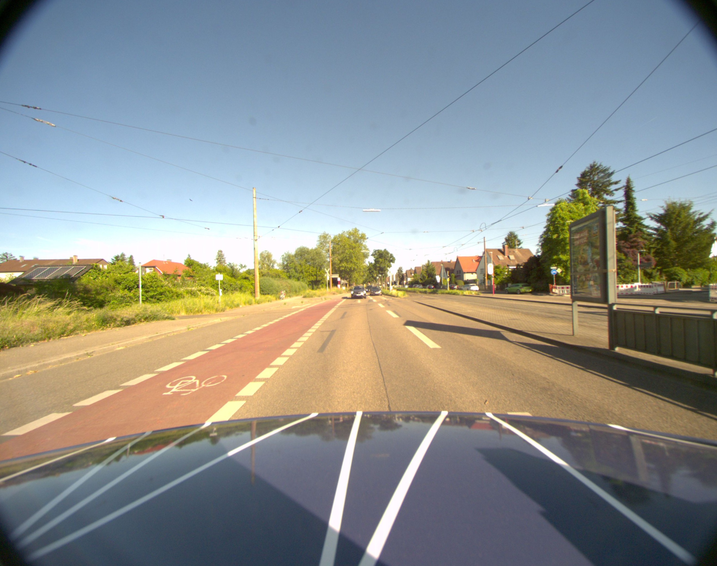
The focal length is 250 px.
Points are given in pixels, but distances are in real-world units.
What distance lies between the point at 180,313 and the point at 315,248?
44.0m

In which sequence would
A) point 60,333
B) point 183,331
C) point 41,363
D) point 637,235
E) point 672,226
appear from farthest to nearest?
1. point 672,226
2. point 637,235
3. point 183,331
4. point 60,333
5. point 41,363

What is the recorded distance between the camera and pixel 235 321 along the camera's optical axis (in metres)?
12.7

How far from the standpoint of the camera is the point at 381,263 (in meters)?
52.5

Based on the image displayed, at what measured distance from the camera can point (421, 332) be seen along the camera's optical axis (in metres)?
8.59

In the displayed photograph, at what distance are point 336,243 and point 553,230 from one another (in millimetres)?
51119

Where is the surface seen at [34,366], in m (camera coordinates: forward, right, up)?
(5.51, -7.11, -1.77)

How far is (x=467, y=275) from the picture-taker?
73.8 m

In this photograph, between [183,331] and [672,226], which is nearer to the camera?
[183,331]

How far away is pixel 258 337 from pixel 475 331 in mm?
7365

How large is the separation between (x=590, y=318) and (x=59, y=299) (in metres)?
31.0

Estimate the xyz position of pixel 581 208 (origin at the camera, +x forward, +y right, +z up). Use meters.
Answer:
(30.44, 26.84, 9.36)

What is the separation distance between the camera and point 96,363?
19.7 ft

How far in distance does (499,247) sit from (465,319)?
2377 inches

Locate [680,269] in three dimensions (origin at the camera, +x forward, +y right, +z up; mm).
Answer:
(32705, 41673, 2115)

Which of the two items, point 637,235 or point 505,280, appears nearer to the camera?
point 637,235

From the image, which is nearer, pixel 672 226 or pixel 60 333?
pixel 60 333

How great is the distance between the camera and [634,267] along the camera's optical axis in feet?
92.3

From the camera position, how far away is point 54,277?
2126 centimetres

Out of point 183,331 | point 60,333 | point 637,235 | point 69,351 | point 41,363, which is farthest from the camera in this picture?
point 637,235

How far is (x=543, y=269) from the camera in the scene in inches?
1385

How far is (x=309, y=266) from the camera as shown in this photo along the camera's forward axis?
53.1 m

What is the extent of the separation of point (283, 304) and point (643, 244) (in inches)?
1735
